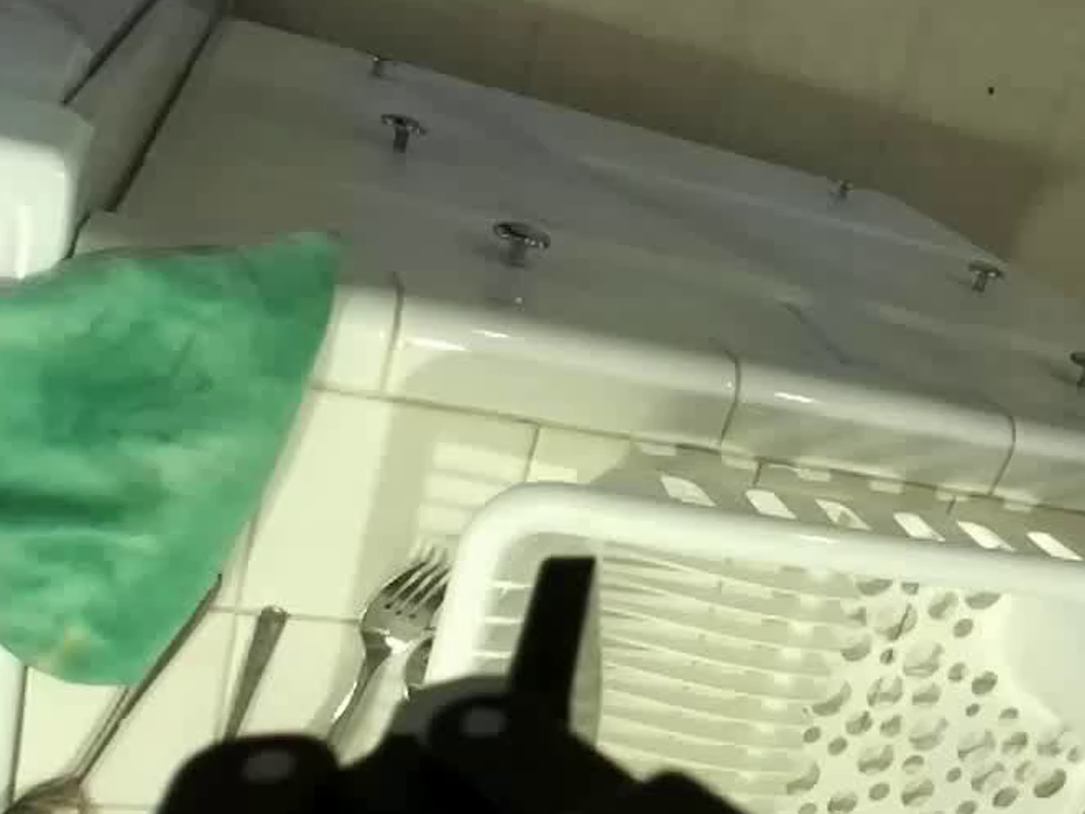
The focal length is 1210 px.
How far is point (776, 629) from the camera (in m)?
0.61
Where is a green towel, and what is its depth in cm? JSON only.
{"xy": [114, 379], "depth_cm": 47.4}
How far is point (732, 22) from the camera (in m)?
1.42
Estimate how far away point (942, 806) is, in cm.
70.8
